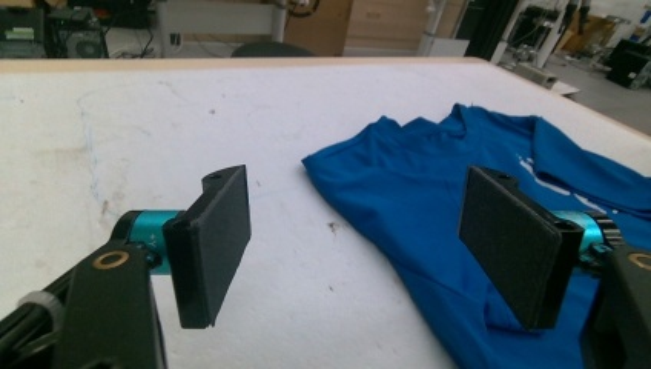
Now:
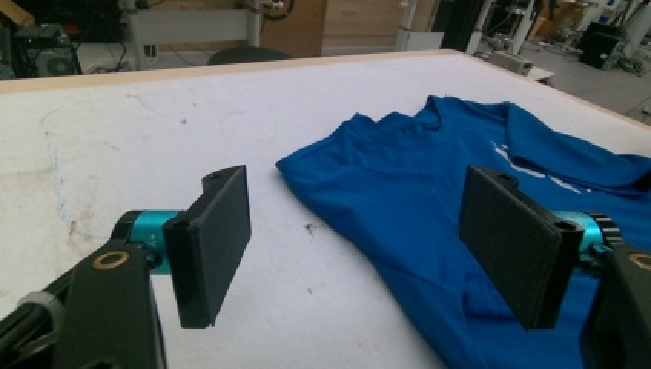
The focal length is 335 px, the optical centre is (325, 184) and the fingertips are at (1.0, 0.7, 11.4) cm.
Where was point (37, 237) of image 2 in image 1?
[72, 213]
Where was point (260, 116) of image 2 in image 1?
[286, 111]
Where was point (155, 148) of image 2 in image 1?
[185, 136]
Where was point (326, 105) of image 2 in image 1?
[352, 105]
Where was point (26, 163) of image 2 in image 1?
[63, 141]
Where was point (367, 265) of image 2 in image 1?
[389, 267]
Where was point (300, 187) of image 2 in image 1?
[325, 185]
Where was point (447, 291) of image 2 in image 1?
[469, 300]
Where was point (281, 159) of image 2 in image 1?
[307, 156]
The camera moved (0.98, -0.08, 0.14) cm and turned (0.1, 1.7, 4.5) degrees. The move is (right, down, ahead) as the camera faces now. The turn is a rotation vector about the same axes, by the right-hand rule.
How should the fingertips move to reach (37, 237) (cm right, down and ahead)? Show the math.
In image 1: (72, 213)
Lens distortion: small
Corrected for the turn = (72, 213) rotated by (-0.1, -1.7, -4.5) degrees = (59, 235)
Parallax in x = 59 - 37 = 22 px
Pixels from centre = 59 - 325 = -266 px
Depth = (focal length * move right - pixels from centre * move ahead) / parallax = (335 * 0.98 - (-266) * 0.14) / 22 = (328.3 - (-37.24)) / 22 = 365.54 / 22 = 16.6 cm
Right of the camera ≈ -14.5 cm
Down from the camera ≈ 2.7 cm
Offset = (right, down, depth) - fingertips = (-14.5, 2.7, 16.6) - (1.0, 0.7, 11.4) = (-15.5, 2.0, 5.2) cm
Between the fingers? no
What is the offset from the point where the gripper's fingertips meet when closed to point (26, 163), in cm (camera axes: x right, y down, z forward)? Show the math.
In image 1: (63, 141)
Lens distortion: small
Corrected for the turn = (63, 141) rotated by (-0.1, -1.7, -4.5) degrees = (44, 162)
Parallax in x = 44 - 26 = 18 px
Pixels from centre = 44 - 325 = -281 px
Depth = (focal length * move right - pixels from centre * move ahead) / parallax = (335 * 0.98 - (-281) * 0.14) / 18 = (328.3 - (-39.34)) / 18 = 367.64 / 18 = 20.4 cm
Right of the camera ≈ -18.4 cm
Down from the camera ≈ -1.3 cm
Offset = (right, down, depth) - fingertips = (-18.4, -1.3, 20.4) - (1.0, 0.7, 11.4) = (-19.4, -2.0, 9.0) cm
Between the fingers? no
